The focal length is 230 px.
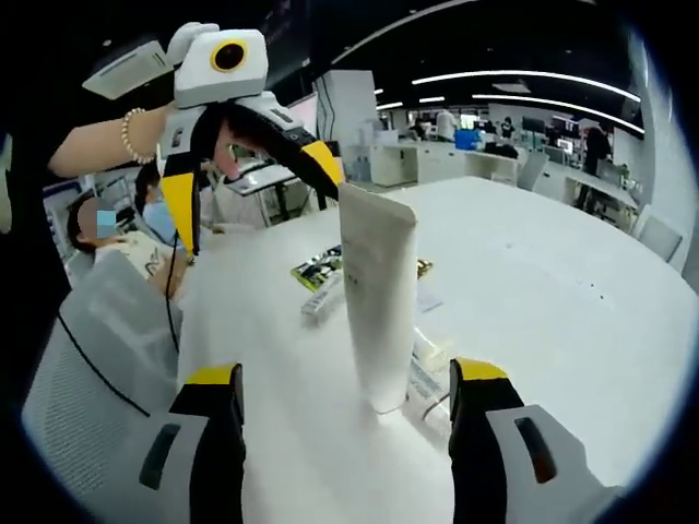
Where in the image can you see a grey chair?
(93, 360)

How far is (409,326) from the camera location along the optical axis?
100mm

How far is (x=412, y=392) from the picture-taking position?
0.17 metres

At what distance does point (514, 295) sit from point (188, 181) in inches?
15.41

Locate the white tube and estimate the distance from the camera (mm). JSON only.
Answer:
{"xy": [378, 295], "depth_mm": 96}

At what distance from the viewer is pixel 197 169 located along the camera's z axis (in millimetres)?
121

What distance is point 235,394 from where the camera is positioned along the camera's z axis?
7.9 cm

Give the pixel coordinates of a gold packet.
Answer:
(422, 265)

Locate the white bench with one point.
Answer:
(546, 317)

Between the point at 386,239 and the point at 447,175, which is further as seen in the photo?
the point at 447,175

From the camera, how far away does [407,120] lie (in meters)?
4.48

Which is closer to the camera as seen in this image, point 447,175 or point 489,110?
point 447,175

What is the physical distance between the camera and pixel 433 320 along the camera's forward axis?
0.876 feet

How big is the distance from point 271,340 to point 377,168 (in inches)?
148.52

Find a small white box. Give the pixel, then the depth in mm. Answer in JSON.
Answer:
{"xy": [323, 299], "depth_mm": 288}

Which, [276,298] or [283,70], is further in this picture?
[283,70]

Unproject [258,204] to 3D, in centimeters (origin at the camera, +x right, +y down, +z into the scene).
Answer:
(-68.1, -46.1, 167.5)

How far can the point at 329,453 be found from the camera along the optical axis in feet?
0.48

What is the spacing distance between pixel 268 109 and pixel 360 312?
0.17 metres

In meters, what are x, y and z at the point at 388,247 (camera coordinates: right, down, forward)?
(0.015, -0.006, 0.081)

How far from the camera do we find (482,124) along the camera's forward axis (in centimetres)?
382.2

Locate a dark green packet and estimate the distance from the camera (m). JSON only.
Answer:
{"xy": [317, 268], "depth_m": 0.404}

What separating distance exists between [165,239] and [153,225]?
13.7 centimetres
